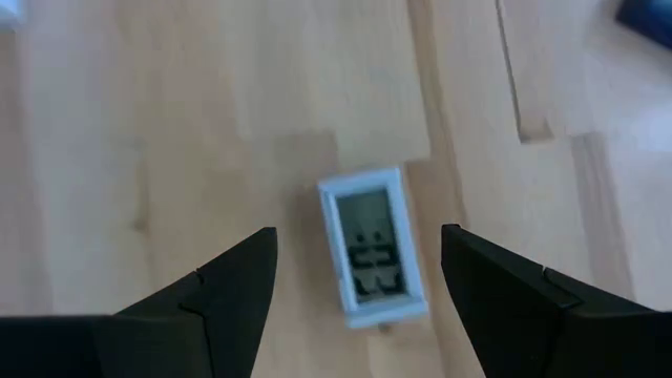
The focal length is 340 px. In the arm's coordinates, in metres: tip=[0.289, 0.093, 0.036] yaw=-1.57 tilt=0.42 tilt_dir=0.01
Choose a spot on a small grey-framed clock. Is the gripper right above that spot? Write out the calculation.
Small grey-framed clock: at (362, 197)
Where the gripper would land: (358, 233)
Offset right in the image: about 0.002 m
Offset up in the image: about 0.016 m
Image right, in the arm's axes = (cos(yaw), sin(yaw)) = (cos(-1.57), sin(-1.57)) = (0.001, -1.000)
Image up, in the arm's axes = (-sin(yaw), cos(yaw)) = (1.000, 0.001)
Move = offset right * image right + offset up * image up = 0.002 * (0.001, -1.000) + 0.016 * (1.000, 0.001) = (0.016, -0.002) m
Goal = tip + move = (0.289, 0.093) + (0.016, -0.002) = (0.305, 0.091) m
Distance to move = sqrt(0.016^2 + (-0.002)^2) = 0.016 m
Lined up (within 0.02 m)? 0.016 < 0.02, so yes
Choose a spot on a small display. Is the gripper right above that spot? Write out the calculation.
Small display: at (368, 226)
Where the gripper would land: (358, 233)
Offset right in the image: about 0.004 m
Offset up in the image: about 0.003 m
Image right, in the arm's axes = (cos(yaw), sin(yaw)) = (cos(-1.57), sin(-1.57)) = (0.001, -1.000)
Image up, in the arm's axes = (-sin(yaw), cos(yaw)) = (1.000, 0.001)
Move = offset right * image right + offset up * image up = 0.004 * (0.001, -1.000) + 0.003 * (1.000, 0.001) = (0.003, -0.004) m
Goal = tip + move = (0.289, 0.093) + (0.003, -0.004) = (0.292, 0.089) m
Distance to move = sqrt(0.003^2 + (-0.004)^2) = 0.005 m
Lined up (within 0.02 m)? 0.005 < 0.02, so yes
